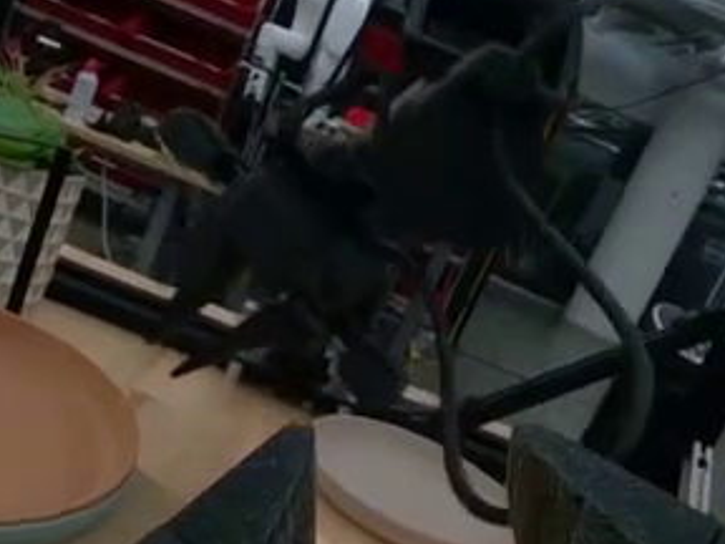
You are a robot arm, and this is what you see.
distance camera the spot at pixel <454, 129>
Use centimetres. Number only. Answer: 32.8
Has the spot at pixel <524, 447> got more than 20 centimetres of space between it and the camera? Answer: no
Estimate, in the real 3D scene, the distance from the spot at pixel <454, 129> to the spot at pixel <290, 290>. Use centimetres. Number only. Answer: 10.1
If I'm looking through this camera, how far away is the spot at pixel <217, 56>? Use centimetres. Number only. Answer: 376.9
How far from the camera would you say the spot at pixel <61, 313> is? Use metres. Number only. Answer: 0.726
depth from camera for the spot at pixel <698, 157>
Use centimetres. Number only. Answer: 500.4
